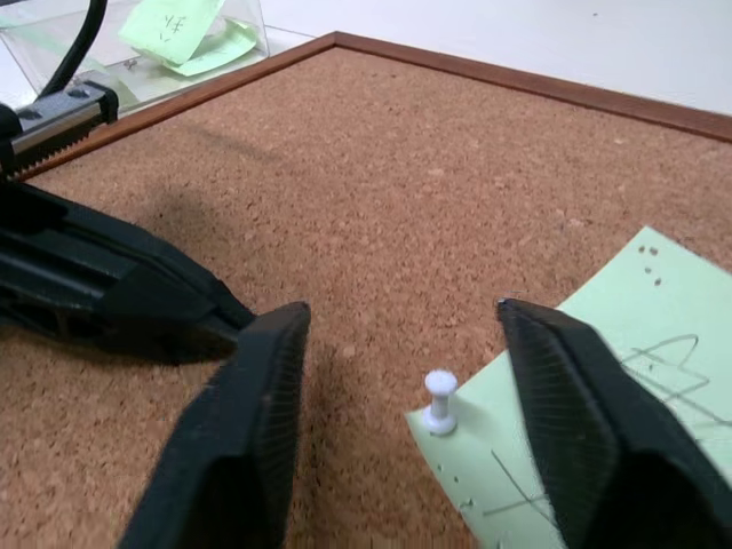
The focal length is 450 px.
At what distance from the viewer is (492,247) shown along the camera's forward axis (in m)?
0.138

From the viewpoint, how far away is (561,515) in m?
0.077

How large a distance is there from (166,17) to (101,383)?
25.8 centimetres

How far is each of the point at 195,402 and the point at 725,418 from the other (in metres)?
0.106

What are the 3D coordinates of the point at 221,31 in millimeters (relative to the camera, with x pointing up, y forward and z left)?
(166, 303, 94)

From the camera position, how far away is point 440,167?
0.567 feet

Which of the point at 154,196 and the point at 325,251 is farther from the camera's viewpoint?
the point at 154,196

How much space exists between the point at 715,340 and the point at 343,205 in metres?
0.113

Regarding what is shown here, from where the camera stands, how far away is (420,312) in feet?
0.400

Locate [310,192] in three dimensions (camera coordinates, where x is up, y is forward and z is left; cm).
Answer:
(3.1, 16.8, 1.8)

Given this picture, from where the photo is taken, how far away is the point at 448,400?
9.3 cm

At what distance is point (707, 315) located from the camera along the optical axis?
0.370 feet

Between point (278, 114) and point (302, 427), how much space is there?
166mm

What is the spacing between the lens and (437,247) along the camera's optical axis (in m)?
0.140

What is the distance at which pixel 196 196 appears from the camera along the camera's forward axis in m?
0.174

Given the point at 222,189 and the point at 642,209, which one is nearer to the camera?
the point at 642,209

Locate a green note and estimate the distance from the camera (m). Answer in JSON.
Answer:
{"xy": [660, 311], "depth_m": 0.115}

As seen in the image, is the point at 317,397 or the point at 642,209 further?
the point at 642,209

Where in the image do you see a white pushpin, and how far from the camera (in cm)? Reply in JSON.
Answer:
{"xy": [437, 400], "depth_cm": 9.2}
